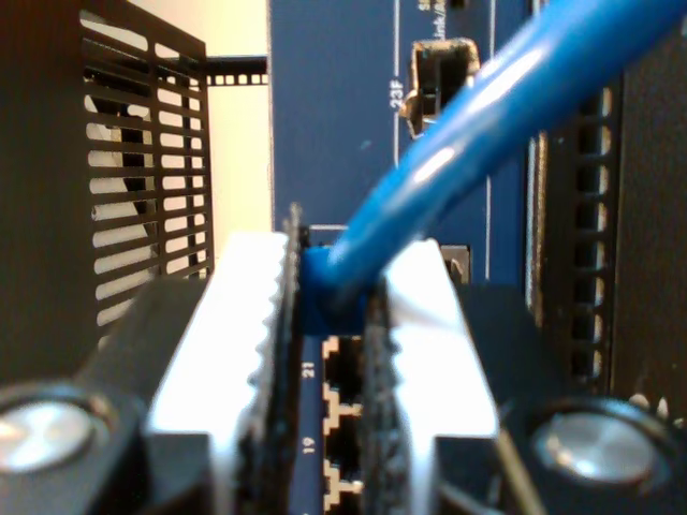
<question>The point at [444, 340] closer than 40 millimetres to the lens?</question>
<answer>No.</answer>
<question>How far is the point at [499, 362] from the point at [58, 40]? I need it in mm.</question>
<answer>They're about 312 millimetres apart.</answer>
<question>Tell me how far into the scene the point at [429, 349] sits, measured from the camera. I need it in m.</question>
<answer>Estimated at 0.080 metres.</answer>
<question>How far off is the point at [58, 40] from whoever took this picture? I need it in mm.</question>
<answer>Maybe 319 millimetres.</answer>
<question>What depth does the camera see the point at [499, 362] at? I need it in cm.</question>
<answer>That's 7.8 centimetres.</answer>
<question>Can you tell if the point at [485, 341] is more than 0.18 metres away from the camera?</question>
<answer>No.</answer>
